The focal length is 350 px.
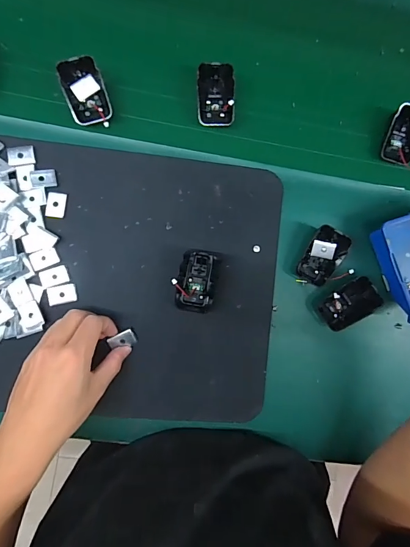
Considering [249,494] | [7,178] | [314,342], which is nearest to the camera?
[249,494]

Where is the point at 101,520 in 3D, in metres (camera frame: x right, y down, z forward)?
(-0.079, 0.191, 0.302)

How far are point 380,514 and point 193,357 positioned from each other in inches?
9.41

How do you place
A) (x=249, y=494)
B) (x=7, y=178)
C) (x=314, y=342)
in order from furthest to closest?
(x=314, y=342) → (x=7, y=178) → (x=249, y=494)

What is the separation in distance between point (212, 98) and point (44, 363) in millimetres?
341

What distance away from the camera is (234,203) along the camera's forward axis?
41.1 cm

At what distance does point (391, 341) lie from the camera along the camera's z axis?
1.455ft

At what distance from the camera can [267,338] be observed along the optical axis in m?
0.424

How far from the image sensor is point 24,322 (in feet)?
1.319

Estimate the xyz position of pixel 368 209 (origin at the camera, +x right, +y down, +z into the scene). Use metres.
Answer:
(0.210, -0.083, 0.423)

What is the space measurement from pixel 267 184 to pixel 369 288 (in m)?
0.171

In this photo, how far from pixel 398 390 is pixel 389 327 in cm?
7.8

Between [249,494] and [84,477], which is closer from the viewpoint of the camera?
[249,494]

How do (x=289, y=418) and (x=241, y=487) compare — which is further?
(x=289, y=418)

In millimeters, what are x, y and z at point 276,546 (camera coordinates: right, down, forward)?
(52, 189, 263)

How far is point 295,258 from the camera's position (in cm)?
42.0

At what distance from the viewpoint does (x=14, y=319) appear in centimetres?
39.7

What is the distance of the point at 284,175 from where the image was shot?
1.345 feet

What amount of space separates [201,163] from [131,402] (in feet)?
0.927

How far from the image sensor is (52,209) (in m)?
0.399

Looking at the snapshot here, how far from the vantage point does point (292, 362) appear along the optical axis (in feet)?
1.413

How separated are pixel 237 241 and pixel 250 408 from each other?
0.196m
